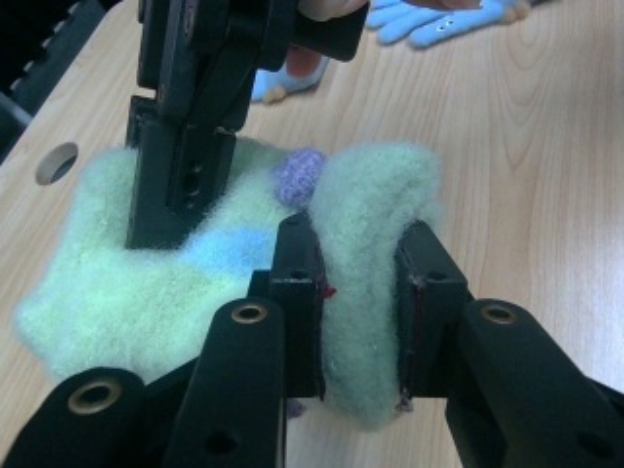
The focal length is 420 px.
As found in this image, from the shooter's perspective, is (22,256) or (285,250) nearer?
(285,250)

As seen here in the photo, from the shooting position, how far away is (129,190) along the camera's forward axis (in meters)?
0.122

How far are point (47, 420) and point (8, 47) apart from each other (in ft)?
7.887

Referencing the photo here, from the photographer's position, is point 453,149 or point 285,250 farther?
point 453,149

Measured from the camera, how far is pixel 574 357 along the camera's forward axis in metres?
0.181

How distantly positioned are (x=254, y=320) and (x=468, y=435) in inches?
1.52

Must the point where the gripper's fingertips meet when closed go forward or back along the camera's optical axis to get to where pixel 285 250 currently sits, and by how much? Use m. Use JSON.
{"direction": "back", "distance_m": 0.032}

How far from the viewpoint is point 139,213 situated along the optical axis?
98 millimetres

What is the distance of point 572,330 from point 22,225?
416 millimetres

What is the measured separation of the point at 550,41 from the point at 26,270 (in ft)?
1.360

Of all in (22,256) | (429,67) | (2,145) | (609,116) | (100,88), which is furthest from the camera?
(2,145)

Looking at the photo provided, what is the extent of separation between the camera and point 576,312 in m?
0.189

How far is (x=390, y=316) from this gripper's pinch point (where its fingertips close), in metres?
0.033

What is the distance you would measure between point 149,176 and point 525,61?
0.258 m

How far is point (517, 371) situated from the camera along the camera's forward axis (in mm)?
56

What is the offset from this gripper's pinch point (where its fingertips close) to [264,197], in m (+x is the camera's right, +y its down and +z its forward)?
(-0.021, -0.017, -0.007)

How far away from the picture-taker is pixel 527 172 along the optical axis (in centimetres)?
23.0

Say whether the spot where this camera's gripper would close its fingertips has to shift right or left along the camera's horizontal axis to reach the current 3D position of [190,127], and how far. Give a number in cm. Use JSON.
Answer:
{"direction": "left", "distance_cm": 3.9}

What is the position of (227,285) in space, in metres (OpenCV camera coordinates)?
(-0.019, 0.011, 0.093)

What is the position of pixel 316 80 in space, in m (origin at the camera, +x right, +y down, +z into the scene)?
(0.004, -0.115, 0.317)

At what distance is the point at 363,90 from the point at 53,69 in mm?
2124

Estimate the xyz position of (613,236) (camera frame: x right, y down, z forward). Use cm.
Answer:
(14.3, 0.1, 20.0)

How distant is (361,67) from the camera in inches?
12.36

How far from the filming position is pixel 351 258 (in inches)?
3.20

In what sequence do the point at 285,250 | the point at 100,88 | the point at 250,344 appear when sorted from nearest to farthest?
the point at 250,344
the point at 285,250
the point at 100,88

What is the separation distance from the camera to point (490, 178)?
23.6 cm

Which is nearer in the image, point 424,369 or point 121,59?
point 424,369
